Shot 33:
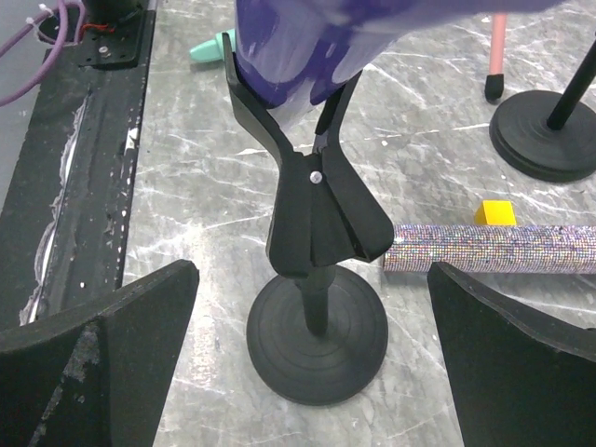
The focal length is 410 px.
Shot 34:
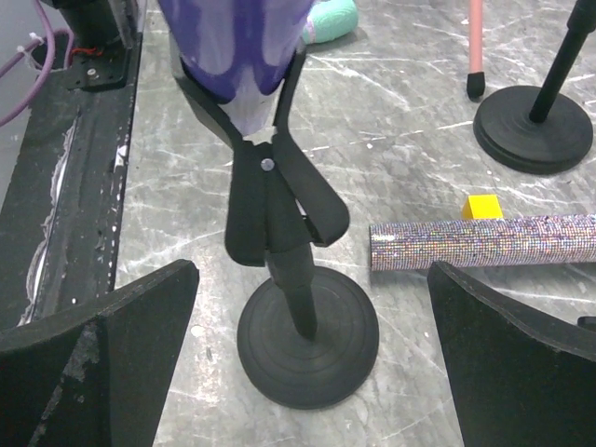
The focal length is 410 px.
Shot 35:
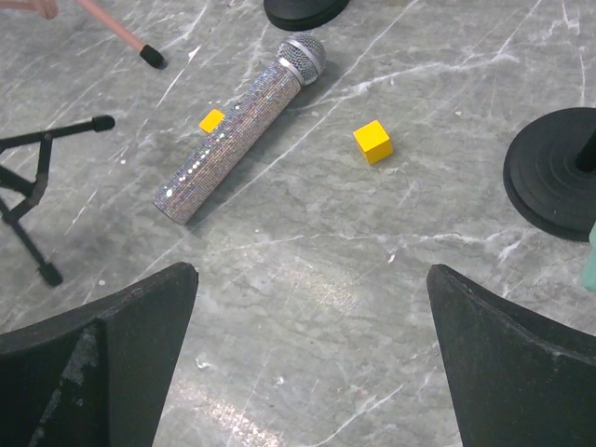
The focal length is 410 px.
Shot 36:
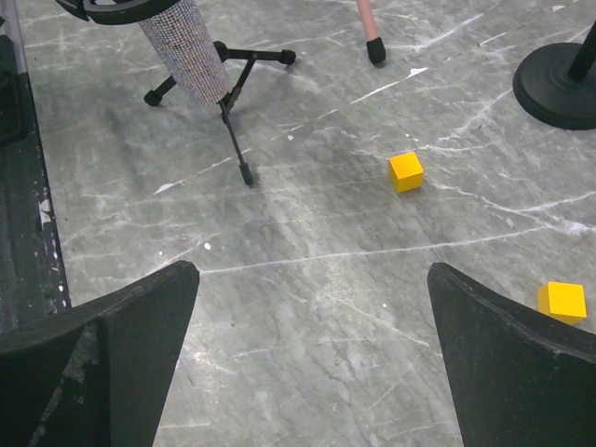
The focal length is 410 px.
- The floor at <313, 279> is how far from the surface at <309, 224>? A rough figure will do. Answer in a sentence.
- It's about 5 cm.
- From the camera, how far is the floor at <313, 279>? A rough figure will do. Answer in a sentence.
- I'd say 35 cm.
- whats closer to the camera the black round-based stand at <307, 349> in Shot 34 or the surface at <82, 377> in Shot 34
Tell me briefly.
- The surface at <82, 377> in Shot 34, I think.
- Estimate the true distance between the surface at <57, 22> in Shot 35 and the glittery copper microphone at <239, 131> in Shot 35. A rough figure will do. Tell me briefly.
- 45 cm or so.
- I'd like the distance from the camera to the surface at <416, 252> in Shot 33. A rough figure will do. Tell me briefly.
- Roughly 31 cm.
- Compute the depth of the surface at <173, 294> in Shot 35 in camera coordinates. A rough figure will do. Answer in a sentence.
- It's 13 cm away.
